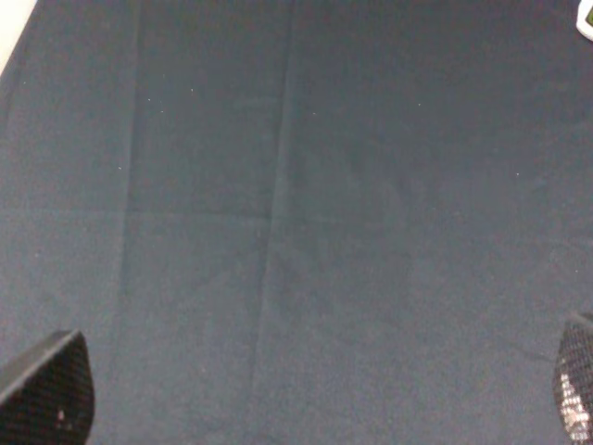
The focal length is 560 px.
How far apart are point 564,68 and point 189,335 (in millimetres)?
385

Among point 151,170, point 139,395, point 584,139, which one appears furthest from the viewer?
point 584,139

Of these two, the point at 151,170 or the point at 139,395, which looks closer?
the point at 139,395

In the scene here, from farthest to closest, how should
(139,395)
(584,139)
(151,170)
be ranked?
(584,139)
(151,170)
(139,395)

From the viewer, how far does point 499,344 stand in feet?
1.176

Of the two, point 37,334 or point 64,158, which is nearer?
point 37,334

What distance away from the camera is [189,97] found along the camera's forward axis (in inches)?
17.67

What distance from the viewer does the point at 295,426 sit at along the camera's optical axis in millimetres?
327

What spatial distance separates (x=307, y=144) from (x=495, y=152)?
14.6 cm

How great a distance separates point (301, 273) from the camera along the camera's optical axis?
0.376 metres

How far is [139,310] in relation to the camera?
357 millimetres

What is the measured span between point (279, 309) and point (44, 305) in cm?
14.7

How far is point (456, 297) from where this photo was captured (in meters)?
0.374

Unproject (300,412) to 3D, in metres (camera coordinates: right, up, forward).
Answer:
(0.003, -0.113, 0.331)

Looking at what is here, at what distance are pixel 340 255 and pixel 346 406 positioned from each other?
0.099m

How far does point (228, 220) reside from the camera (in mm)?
393

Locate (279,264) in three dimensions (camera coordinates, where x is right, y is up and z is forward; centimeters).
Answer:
(-1.1, -3.1, 37.8)

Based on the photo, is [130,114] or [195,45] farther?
[195,45]

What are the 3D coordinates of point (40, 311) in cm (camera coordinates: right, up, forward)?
(-15.9, -5.7, 35.4)

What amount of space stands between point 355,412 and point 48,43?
0.378 m

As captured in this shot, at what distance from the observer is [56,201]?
1.293ft

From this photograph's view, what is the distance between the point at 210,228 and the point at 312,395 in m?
0.131

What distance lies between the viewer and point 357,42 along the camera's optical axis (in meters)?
0.493
